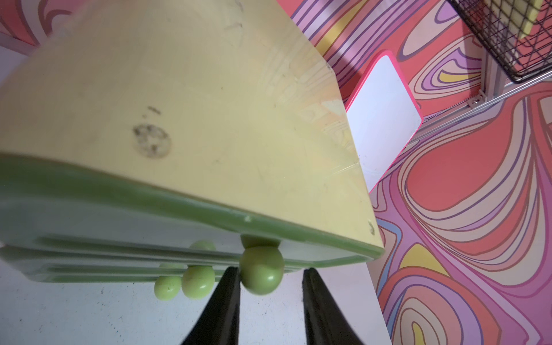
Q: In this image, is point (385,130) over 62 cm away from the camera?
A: no
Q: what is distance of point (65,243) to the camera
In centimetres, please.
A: about 7.2 cm
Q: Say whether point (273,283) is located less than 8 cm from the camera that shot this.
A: no
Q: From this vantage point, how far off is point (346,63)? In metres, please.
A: about 0.372 m
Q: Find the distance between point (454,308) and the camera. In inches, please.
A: about 19.4 in
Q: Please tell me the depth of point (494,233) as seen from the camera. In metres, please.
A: about 0.466 m
